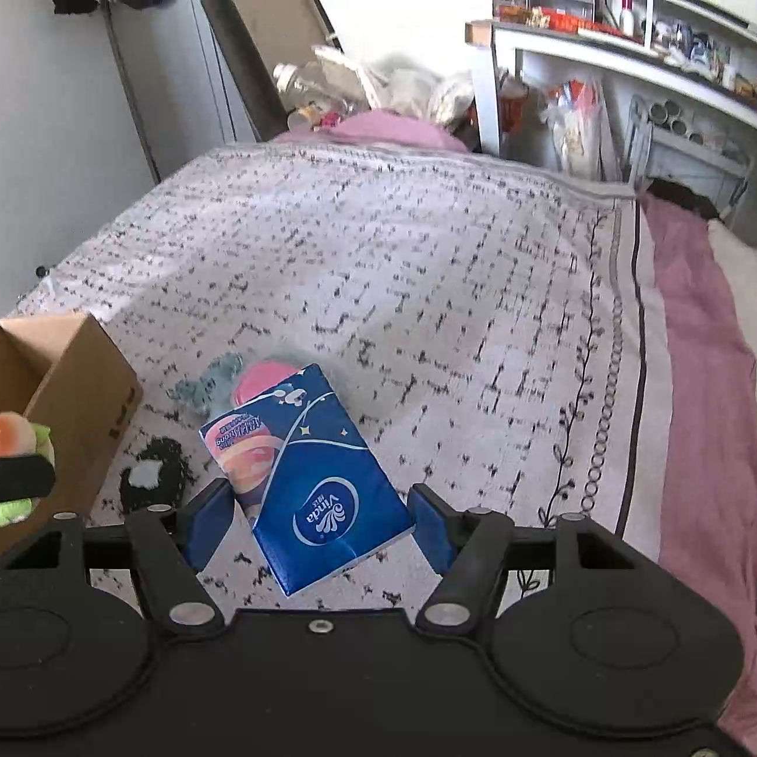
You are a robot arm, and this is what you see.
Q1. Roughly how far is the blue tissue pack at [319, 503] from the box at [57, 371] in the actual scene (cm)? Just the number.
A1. 23.6

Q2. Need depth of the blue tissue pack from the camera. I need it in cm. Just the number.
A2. 12.6

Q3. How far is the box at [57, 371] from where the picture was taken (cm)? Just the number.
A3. 26.6

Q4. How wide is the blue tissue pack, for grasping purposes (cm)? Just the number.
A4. 4.3

